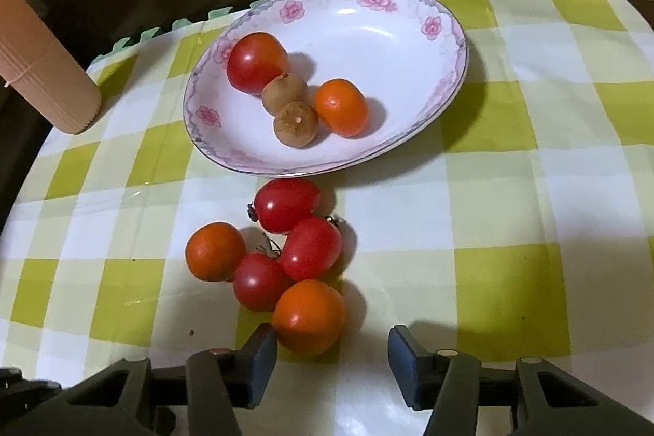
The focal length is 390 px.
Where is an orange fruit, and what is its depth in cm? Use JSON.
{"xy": [310, 315], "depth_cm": 16.3}
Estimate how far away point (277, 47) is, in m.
0.22
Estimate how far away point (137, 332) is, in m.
0.21
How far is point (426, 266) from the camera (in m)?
0.18
